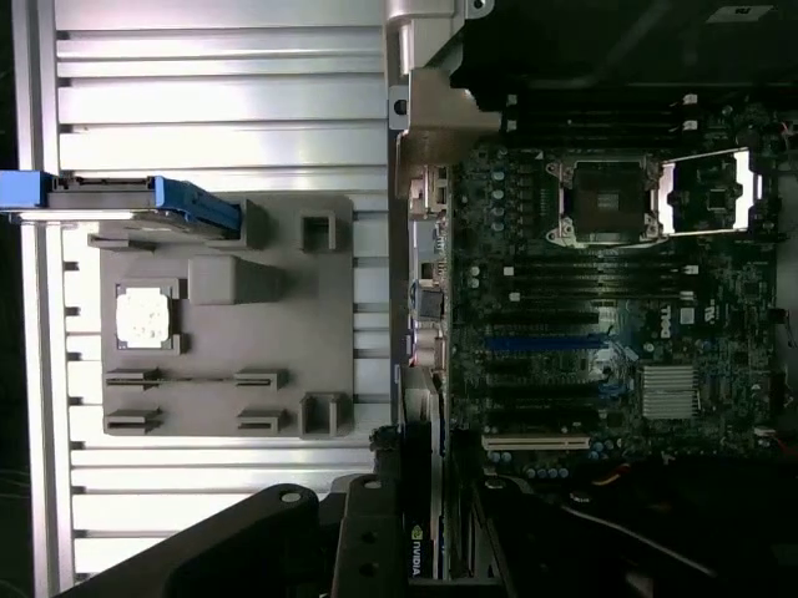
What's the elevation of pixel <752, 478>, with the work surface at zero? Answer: 2.9 centimeters.
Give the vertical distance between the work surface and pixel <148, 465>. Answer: 0.0 centimeters.
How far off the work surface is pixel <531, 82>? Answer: 1.7 centimeters.
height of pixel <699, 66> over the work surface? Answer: 4.4 centimeters.
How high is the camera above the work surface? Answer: 42.0 centimeters.
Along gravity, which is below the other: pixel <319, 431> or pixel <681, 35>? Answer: Pixel <319, 431>.
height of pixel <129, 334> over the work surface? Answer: 1.5 centimeters.
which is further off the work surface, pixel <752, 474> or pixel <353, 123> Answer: Pixel <752, 474>.
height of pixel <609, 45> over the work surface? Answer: 7.6 centimeters.
